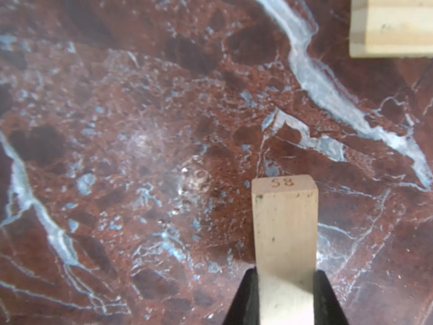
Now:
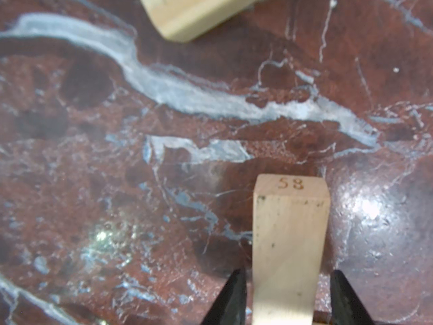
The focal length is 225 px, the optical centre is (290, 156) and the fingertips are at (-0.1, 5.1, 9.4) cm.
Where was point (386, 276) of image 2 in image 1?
[387, 295]
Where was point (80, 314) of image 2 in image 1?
[89, 252]
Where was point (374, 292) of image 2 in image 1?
[373, 307]
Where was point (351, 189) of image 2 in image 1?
[398, 214]
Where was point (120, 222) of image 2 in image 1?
[202, 171]
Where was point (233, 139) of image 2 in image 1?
[339, 141]
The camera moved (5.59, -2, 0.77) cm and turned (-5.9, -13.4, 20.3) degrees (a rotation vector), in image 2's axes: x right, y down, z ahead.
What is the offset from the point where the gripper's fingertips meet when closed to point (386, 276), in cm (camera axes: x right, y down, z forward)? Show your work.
In image 1: (387, 295)
Lens distortion: small
With the camera's turn undone = (387, 295) rotated by (5.9, 13.4, -20.3) degrees = (495, 229)
Parallax in x = 495 - 386 = 109 px
Pixels from centre = 495 - 290 = 205 px
Depth = (focal length * move right - pixels from centre * move ahead) / parallax = (225 * 5.59 - 205 * 0.77) / 109 = (1257.75 - 157.85) / 109 = 1099.9 / 109 = 10.1 cm
Right of the camera ~ 4.3 cm
Down from the camera ~ 5.0 cm
From the fingertips = (right, down, depth) - fingertips = (4.3, 5.0, 10.1) - (-0.1, 5.1, 9.4) = (4.4, -0.1, 0.7) cm
Would the fingertips close on that exact spot? maybe
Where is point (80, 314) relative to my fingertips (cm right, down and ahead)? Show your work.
In image 1: (89, 252)
Lens distortion: small
With the camera's turn undone = (89, 252) rotated by (5.9, 13.4, -20.3) degrees = (206, 259)
Parallax in x = 206 - 80 = 126 px
Pixels from centre = 206 - 290 = -84 px
Depth = (focal length * move right - pixels from centre * move ahead) / parallax = (225 * 5.59 - (-84) * 0.77) / 126 = (1257.75 - (-64.68)) / 126 = 1322.43 / 126 = 10.5 cm
Right of the camera ~ -9.9 cm
Down from the camera ~ 6.9 cm
From the fingertips = (right, down, depth) - fingertips = (-9.9, 6.9, 10.5) - (-0.1, 5.1, 9.4) = (-9.8, 1.8, 1.1) cm
Would the fingertips close on that exact spot? no
